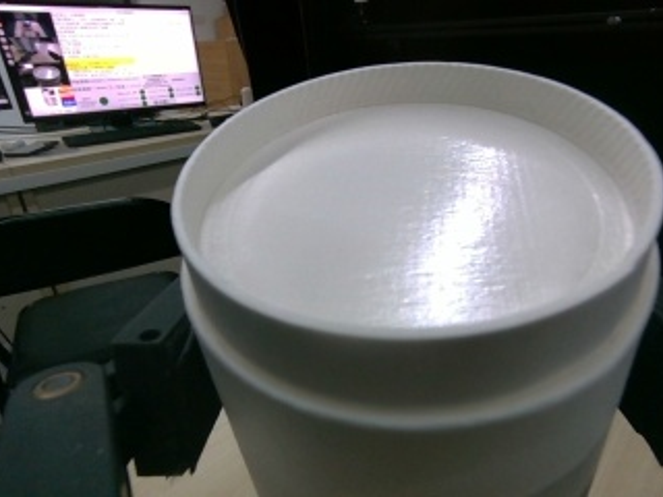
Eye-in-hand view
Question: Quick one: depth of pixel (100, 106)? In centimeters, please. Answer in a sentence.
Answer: It's roughly 164.4cm from the lens.

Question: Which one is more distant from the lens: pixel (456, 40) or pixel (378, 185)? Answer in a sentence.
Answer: It's pixel (456, 40).

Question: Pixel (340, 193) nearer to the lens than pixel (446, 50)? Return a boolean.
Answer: True

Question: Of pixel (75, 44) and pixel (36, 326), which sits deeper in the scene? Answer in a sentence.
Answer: I think pixel (75, 44).

